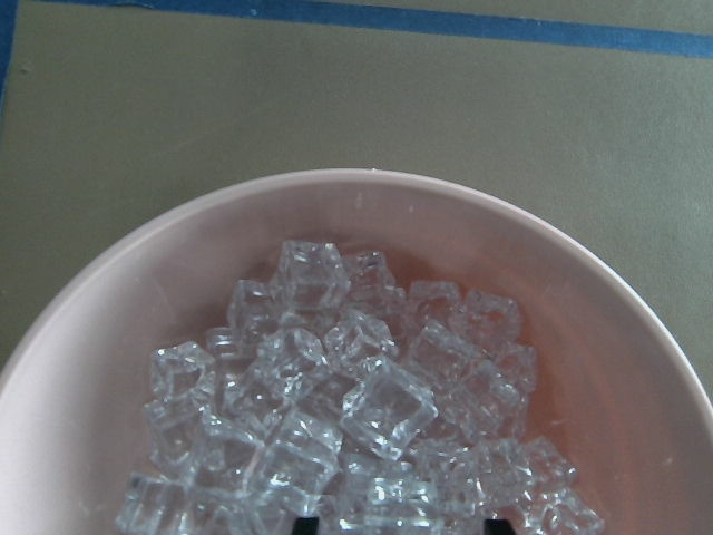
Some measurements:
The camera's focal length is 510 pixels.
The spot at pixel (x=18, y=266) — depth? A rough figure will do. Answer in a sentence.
That's 231 mm.

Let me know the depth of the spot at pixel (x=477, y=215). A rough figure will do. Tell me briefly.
Close to 144 mm.

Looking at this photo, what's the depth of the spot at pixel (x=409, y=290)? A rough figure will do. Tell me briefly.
187 mm or so.

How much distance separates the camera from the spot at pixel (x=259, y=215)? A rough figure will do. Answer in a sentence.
I'd say 146 mm.

